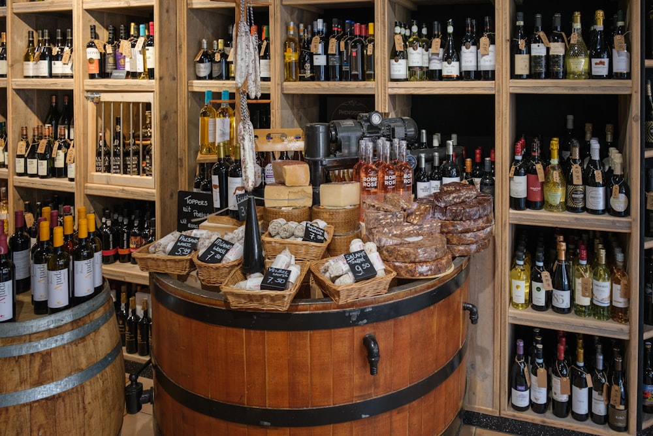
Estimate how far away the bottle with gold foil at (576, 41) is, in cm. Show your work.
Edges: (577, 11), (577, 79)
Real size ≈ 29.6 cm
Size in the image = 79 - 11 = 68 px
Focal length ≈ 650 px
Depth = focal length * real size / size in the image = 650 * 29.6 / 68 = 282.9 cm
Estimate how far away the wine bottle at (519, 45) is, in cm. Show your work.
Edges: (520, 11), (520, 79)
Real size ≈ 30.1 cm
Size in the image = 79 - 11 = 68 px
Depth = focal length * real size / size in the image = 650 * 30.1 / 68 = 287.7 cm
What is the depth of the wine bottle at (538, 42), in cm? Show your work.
Edges: (538, 13), (538, 79)
Real size ≈ 28.8 cm
Size in the image = 79 - 13 = 66 px
Depth = focal length * real size / size in the image = 650 * 28.8 / 66 = 283.6 cm
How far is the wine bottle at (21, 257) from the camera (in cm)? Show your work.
Edges: (20, 210), (19, 293)
Real size ≈ 30.1 cm
Size in the image = sqrt((20 - 19)^2 + (293 - 210)^2) = 83 px
Depth = focal length * real size / size in the image = 650 * 30.1 / 83 = 235.7 cm
